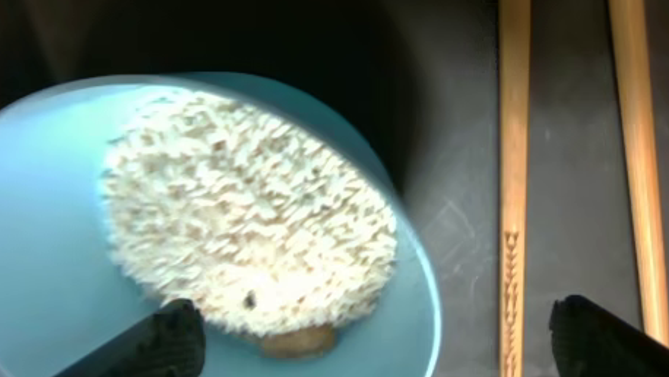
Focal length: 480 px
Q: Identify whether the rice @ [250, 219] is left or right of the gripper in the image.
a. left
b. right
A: a.
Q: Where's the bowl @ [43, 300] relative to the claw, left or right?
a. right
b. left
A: b.
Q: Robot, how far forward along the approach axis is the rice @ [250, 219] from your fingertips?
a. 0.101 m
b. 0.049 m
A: b.
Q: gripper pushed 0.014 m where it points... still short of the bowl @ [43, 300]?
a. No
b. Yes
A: b.
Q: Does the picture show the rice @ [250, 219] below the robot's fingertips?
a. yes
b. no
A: b.
